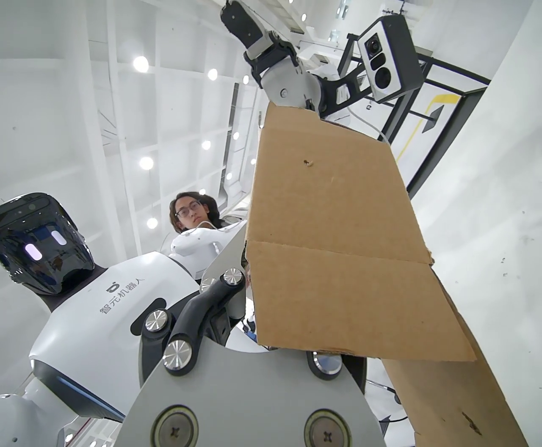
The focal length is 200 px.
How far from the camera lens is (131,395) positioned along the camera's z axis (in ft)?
0.901

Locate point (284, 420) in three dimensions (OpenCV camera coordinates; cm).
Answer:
(0.7, 5.0, 4.7)

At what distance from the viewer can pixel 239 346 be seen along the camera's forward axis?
0.380 metres

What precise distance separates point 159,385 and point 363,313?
6.1 centimetres

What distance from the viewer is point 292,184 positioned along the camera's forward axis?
0.094 metres

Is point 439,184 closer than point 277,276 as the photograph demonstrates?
No

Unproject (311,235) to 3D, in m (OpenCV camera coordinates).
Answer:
(0.020, 0.007, 0.077)

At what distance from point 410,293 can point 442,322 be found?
0.015 meters

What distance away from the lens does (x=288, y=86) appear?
0.677ft

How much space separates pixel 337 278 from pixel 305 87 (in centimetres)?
20.6

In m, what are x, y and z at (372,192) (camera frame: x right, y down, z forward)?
(0.054, -0.011, 0.095)

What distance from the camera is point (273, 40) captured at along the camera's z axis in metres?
0.177

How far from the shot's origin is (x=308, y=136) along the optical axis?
12.2cm

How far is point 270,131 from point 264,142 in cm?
1.3

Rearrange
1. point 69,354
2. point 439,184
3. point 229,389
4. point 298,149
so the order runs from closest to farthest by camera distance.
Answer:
point 229,389 → point 298,149 → point 69,354 → point 439,184

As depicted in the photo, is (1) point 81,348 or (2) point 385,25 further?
(1) point 81,348

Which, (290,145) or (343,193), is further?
(290,145)

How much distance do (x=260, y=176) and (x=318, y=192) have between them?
28 millimetres

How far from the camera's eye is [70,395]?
266mm

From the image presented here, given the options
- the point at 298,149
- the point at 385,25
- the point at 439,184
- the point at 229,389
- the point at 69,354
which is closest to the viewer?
the point at 229,389

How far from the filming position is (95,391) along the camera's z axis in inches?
10.42

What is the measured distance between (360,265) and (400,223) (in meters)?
0.032

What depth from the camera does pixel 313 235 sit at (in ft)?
0.253
